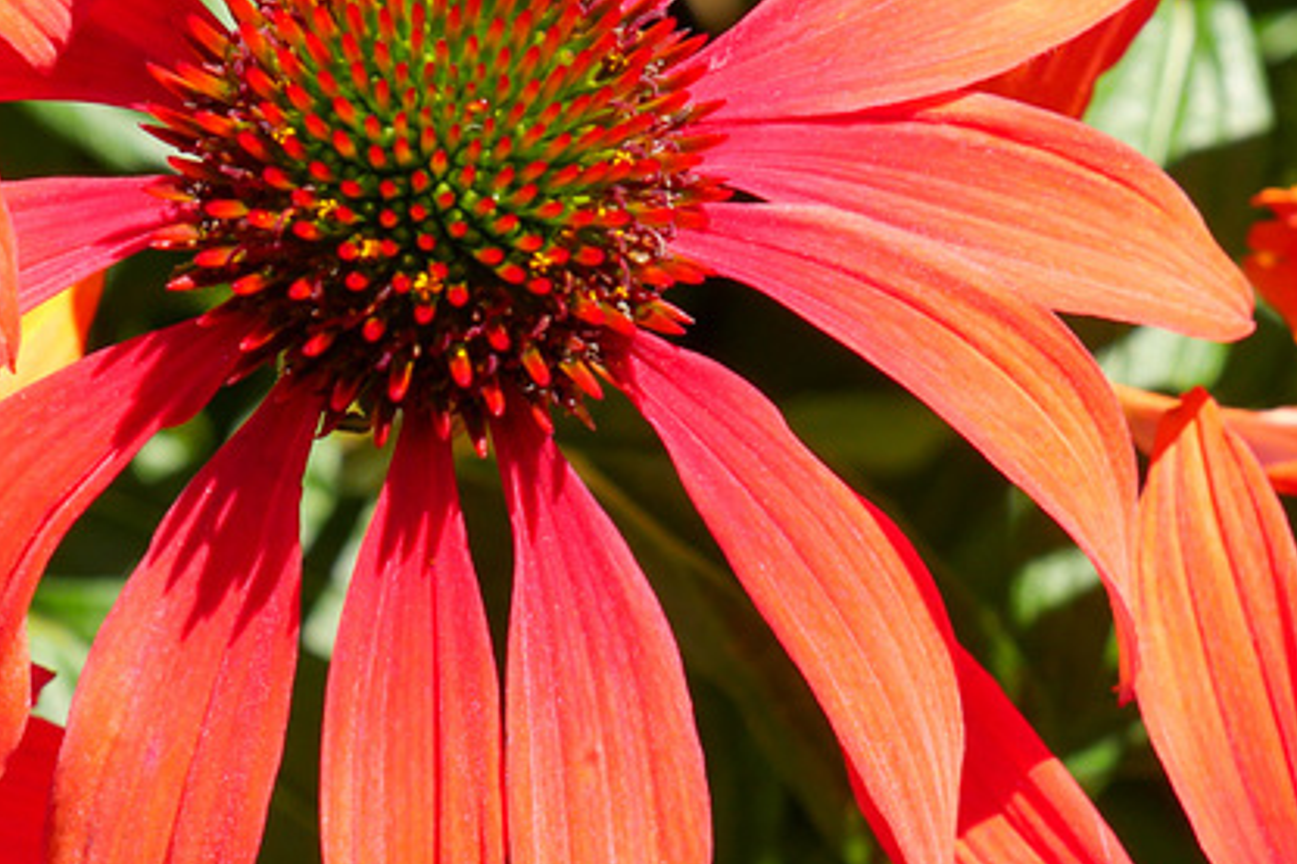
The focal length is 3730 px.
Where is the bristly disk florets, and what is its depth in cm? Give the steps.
Pixel: (438, 169)
Edge pixels: (163, 238), (693, 98)
Span in the image = √((693 − 163)² + (238 − 98)²) = 548 px
Real span ≈ 2.8 cm
Depth = focal length × real span / span in the image = 3730 × 2.8 / 548 = 19.1 cm
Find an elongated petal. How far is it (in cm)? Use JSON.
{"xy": [597, 849], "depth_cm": 18.9}
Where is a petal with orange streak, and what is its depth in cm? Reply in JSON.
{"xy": [413, 834], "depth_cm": 19.0}
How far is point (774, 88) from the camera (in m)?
0.198
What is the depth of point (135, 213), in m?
0.193
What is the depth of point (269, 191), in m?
0.191
